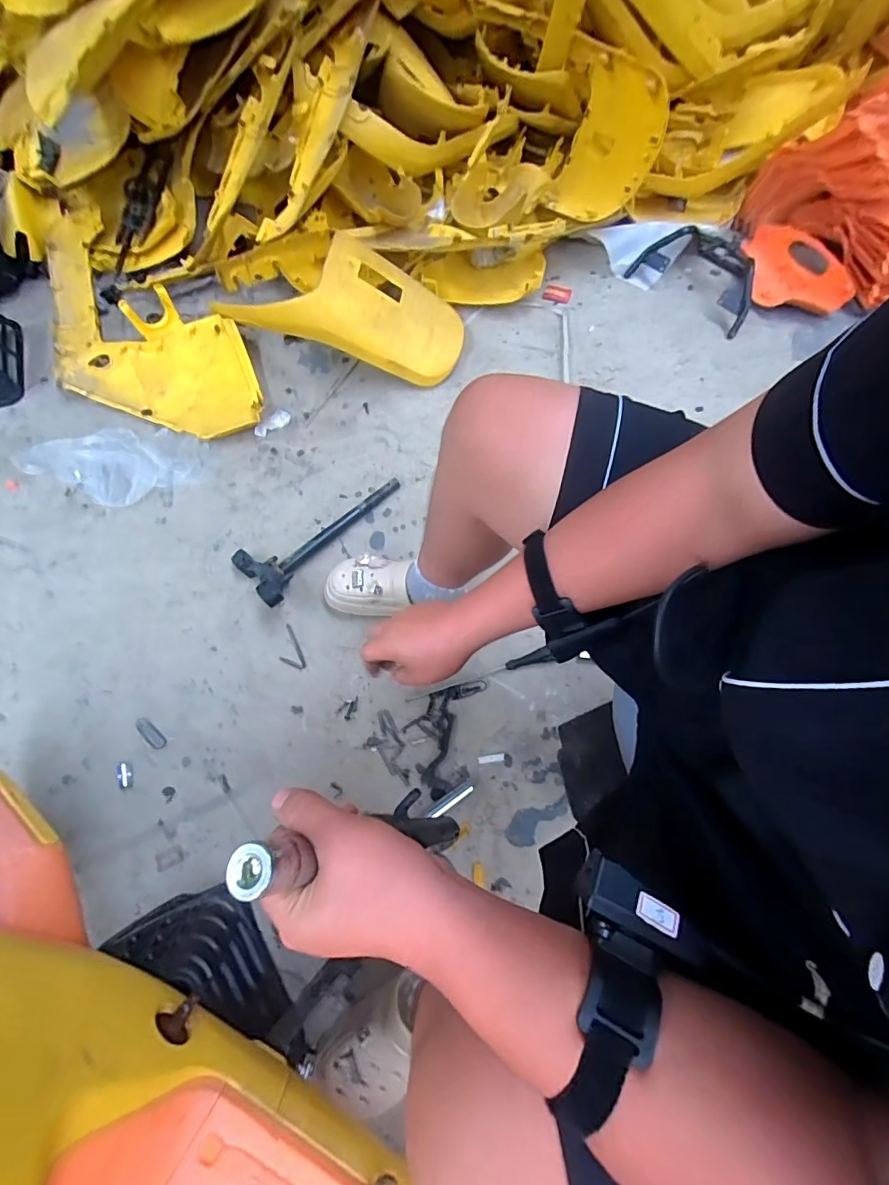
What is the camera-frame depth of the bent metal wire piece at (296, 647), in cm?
92.0
